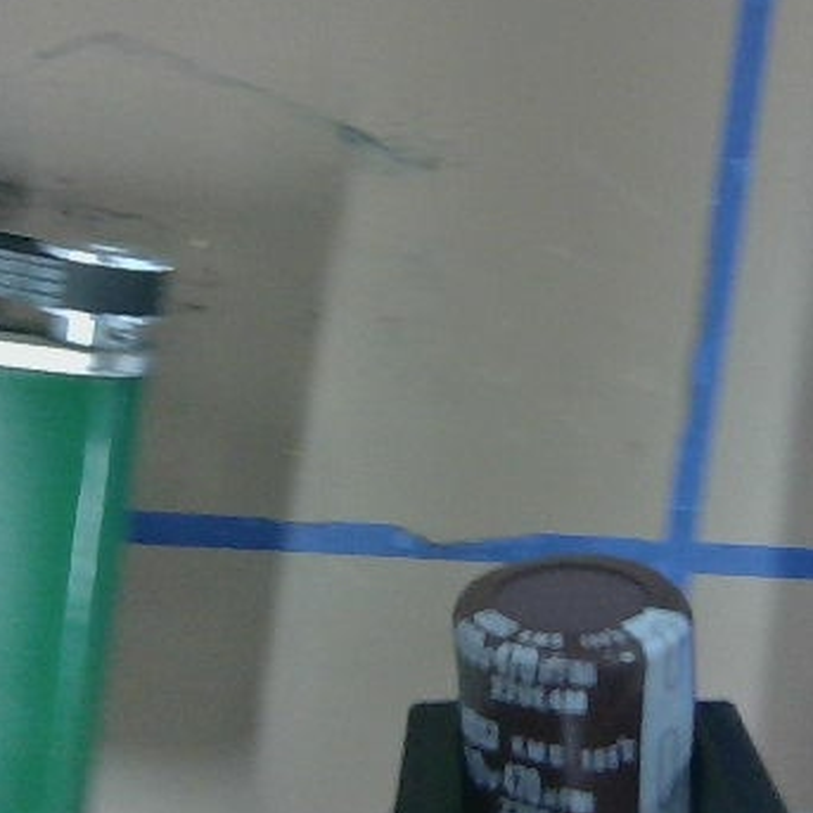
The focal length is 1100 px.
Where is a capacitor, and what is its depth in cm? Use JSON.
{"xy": [574, 645], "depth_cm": 11.9}
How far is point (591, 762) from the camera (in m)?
0.119
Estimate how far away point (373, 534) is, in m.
0.306
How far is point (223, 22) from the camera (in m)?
0.278
